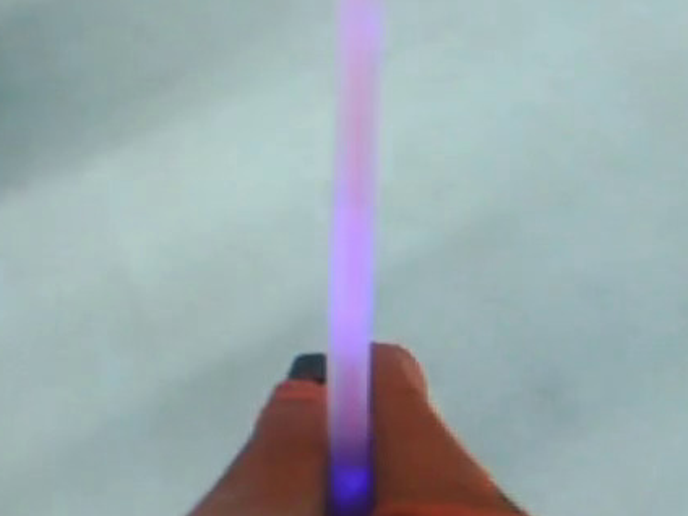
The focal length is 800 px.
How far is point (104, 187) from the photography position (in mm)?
357

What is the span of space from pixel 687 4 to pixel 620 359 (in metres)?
0.173

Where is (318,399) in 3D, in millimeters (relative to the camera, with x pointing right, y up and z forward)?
(-3, -17, 99)

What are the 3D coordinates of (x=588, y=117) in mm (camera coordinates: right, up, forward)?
(107, 61, 348)

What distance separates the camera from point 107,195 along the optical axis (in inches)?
14.00

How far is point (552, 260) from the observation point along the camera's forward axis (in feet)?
1.068

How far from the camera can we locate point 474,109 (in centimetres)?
35.4

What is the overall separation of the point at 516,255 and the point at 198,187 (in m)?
0.140

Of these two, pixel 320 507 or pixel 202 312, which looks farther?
pixel 202 312

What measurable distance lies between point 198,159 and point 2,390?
12.4 cm

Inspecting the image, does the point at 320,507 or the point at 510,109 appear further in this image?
the point at 510,109

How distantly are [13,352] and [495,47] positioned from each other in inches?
9.78

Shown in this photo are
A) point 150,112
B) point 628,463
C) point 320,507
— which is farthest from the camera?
point 150,112

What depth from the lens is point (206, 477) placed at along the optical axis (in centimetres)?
30.7

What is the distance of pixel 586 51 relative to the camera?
36.0 centimetres

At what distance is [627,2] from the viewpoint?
1.208 feet

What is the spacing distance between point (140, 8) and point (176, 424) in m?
0.207

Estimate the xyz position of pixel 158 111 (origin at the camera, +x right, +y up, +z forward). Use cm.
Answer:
(-8.7, 6.9, 37.0)

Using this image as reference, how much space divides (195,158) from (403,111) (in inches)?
3.79

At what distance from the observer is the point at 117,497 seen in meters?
0.307

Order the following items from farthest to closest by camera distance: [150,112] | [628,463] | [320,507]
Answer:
1. [150,112]
2. [628,463]
3. [320,507]

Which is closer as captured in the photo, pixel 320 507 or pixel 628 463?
pixel 320 507

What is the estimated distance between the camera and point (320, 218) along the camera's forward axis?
1.120 feet
